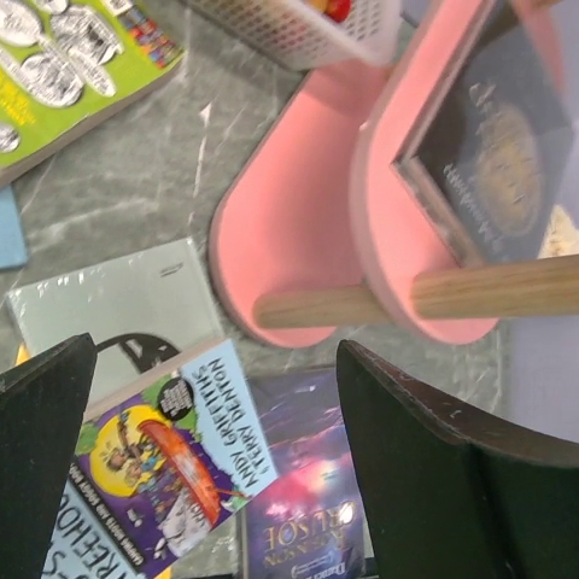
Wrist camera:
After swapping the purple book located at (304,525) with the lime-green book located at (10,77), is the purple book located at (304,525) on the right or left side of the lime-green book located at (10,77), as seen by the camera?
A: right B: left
B

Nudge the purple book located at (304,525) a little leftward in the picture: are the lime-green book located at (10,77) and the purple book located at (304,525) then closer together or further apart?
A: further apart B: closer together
B

